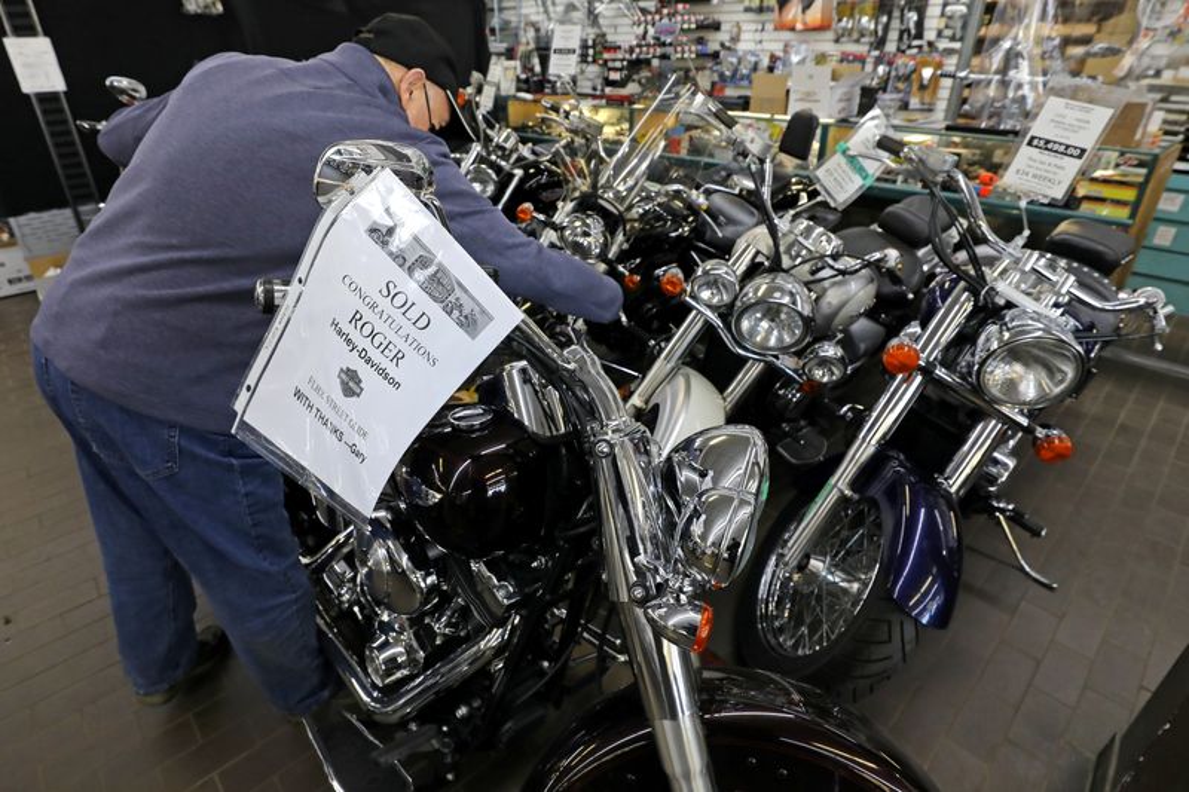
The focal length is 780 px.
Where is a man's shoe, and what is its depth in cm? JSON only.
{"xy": [199, 669], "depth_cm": 170.8}
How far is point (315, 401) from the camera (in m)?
0.78
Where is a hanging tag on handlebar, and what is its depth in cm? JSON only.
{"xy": [369, 343], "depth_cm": 75.1}
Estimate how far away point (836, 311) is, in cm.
172.0
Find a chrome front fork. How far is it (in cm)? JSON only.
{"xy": [879, 425], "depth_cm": 151.9}
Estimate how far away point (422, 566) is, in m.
1.23
